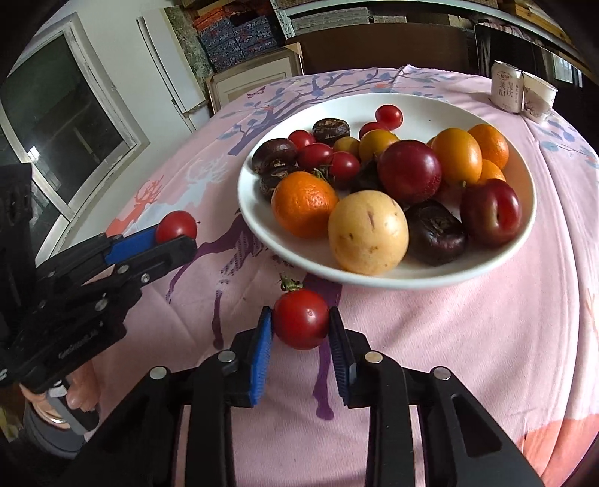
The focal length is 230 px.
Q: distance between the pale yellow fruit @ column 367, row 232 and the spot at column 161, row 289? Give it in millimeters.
About 193mm.
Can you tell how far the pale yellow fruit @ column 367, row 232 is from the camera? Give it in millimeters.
Maybe 97mm.
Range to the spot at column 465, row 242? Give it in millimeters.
Roughly 107mm from the viewpoint.
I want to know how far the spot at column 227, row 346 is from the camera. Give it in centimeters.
The spot at column 227, row 346 sits about 14.2cm away.
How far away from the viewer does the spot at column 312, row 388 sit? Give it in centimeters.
Around 11.3cm.
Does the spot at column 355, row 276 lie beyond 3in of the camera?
Yep.
